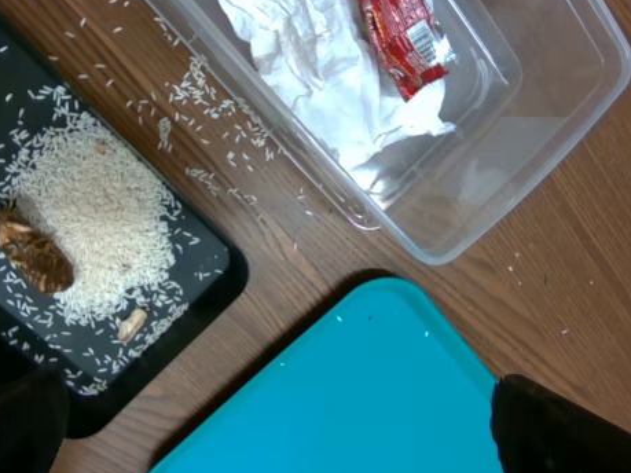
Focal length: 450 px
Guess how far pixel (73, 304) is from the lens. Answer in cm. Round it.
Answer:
That's 32 centimeters.
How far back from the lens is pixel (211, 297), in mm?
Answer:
Roughly 343 millimeters.
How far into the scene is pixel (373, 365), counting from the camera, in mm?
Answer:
Close to 394 millimeters.
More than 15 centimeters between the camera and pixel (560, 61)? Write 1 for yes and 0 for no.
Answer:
1
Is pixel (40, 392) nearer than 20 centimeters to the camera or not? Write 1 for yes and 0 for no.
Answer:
1
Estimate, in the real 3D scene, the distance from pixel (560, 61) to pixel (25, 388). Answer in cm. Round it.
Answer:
approx 36 centimeters
